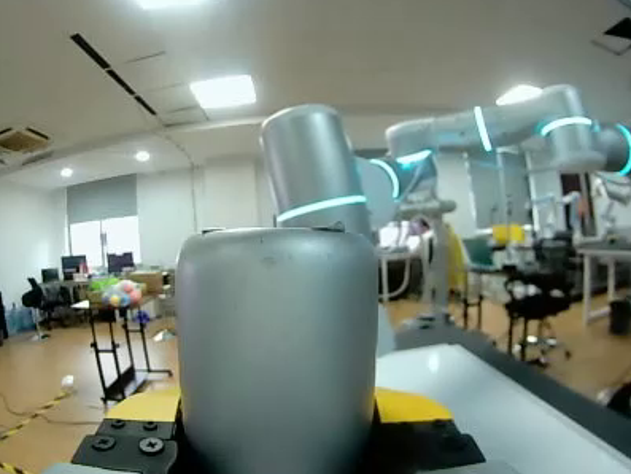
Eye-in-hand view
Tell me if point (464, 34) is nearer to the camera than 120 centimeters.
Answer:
No.
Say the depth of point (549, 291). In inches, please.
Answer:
82.8 inches.
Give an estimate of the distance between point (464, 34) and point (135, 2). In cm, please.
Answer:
256.0 centimeters.
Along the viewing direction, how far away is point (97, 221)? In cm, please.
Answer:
461.0 centimeters.
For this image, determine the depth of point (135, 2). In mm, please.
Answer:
1517 millimeters.
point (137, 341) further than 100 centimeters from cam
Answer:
Yes.
